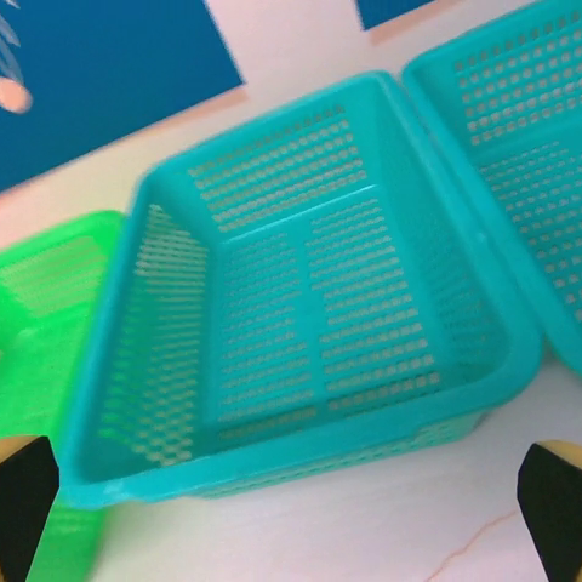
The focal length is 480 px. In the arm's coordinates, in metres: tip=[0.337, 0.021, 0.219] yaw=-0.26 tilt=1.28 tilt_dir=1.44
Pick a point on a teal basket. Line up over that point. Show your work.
Teal basket: pixel (307, 304)
Spot straight below the gripper: below the picture
Gap right in the picture ~ -0.065 m
Gap up in the picture ~ 0.240 m
Picture right, in the arm's axes = (cos(yaw), sin(yaw)) = (cos(-0.26), sin(-0.26)) = (0.966, -0.257)
Picture up, in the arm's axes = (-sin(yaw), cos(yaw)) = (0.257, 0.966)
Move = gap right * picture right + gap up * picture up = -0.065 * (0.966, -0.257) + 0.240 * (0.257, 0.966) = (-0.001, 0.249) m
New position = tip + move = (0.337, 0.021) + (-0.001, 0.249) = (0.336, 0.270) m
Distance to move = sqrt((-0.001)**2 + 0.249**2) = 0.249 m
Lined up before the move (within 0.02 m)? 0.249 >= 0.02, so no
